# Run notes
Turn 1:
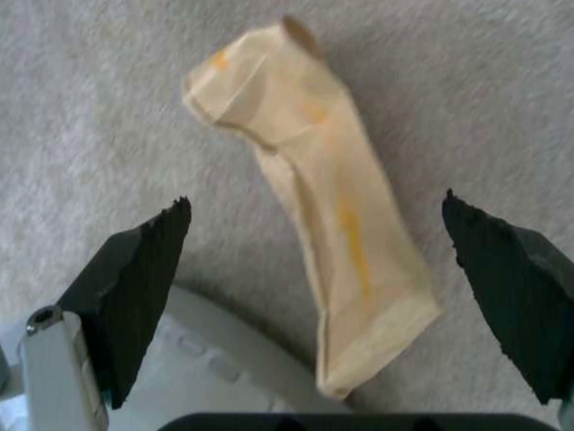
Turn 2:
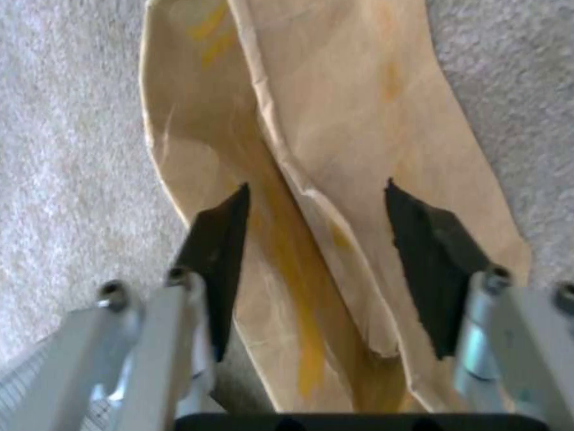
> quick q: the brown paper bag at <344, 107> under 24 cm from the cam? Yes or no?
Yes.
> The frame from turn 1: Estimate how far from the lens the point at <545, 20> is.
17.2 cm.
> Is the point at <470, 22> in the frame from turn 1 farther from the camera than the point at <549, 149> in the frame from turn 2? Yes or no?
Yes.
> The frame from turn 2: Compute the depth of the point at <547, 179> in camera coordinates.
13.2 cm.
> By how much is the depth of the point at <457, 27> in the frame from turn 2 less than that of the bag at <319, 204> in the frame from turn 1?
4.0 cm.
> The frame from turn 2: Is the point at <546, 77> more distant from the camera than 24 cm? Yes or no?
No.
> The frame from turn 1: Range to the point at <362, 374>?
16.1 cm.
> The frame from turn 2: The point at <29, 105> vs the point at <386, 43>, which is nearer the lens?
The point at <386, 43>.
